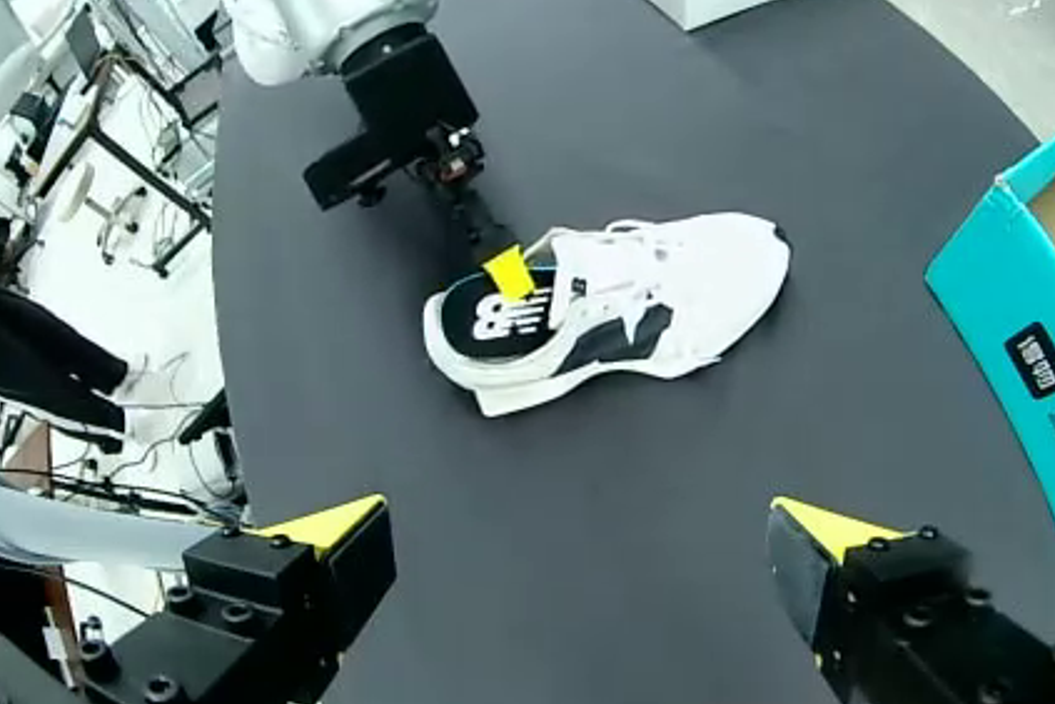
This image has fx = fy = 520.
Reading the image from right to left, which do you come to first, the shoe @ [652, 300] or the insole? the shoe
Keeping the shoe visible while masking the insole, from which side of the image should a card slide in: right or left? left
